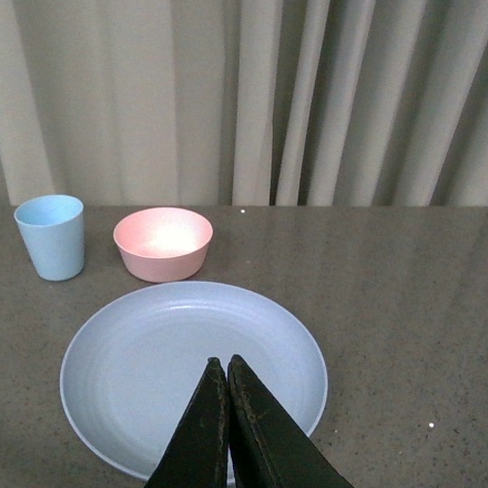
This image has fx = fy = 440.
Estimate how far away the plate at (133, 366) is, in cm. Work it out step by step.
True span ≈ 22.3 cm
Edge pixels: (63, 406), (312, 337)
Span in the image = √((312 − 63)² + (406 − 337)²) = 258 px
Depth = focal length × true span ÷ span in the image = 440 × 22.3 ÷ 258 = 38.0 cm
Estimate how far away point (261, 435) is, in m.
0.073
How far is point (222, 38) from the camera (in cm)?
56.9
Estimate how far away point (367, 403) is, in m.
0.381
